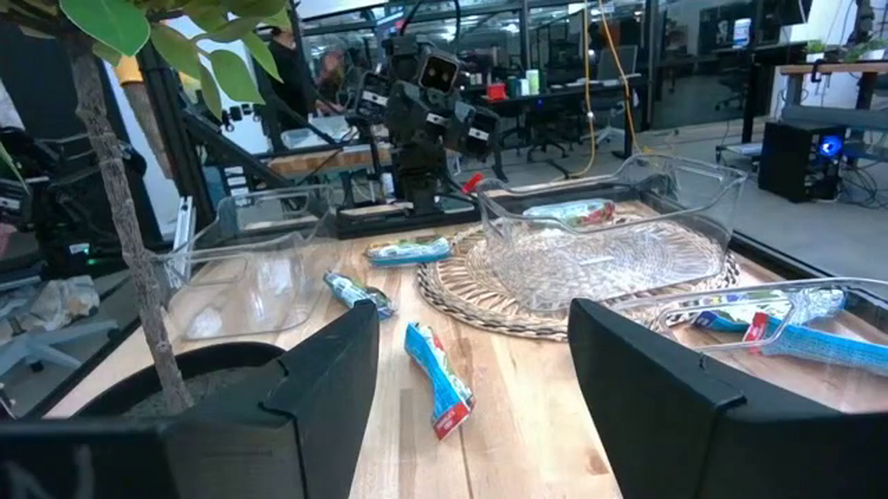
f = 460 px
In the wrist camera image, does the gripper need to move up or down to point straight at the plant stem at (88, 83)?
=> up
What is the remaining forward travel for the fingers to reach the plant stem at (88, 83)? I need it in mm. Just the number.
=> 81
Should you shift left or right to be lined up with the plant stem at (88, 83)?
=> left
